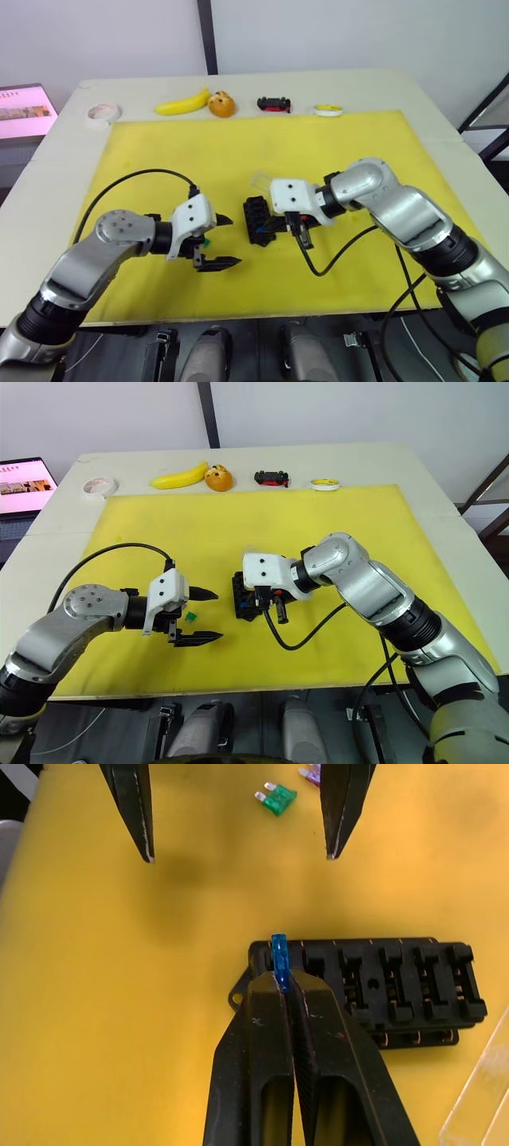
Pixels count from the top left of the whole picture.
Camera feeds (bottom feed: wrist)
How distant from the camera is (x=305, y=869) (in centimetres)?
16.3

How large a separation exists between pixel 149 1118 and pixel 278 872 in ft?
0.418

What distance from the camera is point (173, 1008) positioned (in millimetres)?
138

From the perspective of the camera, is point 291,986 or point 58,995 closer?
point 291,986

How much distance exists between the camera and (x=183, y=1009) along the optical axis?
0.138 metres

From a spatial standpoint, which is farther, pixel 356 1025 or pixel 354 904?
pixel 354 904

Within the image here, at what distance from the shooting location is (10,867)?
149 mm

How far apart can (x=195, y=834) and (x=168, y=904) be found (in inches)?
1.68

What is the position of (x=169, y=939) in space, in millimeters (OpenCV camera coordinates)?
(-42, -7, 146)

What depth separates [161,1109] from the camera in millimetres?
126

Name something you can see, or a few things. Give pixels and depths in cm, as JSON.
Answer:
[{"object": "small blue translucent plastic fuse", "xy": [278, 956], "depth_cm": 10.8}]

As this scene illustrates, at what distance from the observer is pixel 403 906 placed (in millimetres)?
162

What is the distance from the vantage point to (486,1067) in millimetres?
140

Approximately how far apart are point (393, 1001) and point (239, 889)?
0.088 m

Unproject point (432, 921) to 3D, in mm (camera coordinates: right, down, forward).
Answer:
(90, -17, 160)

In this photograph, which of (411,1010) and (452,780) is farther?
(452,780)

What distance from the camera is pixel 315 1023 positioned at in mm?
66

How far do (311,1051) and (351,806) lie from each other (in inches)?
3.47
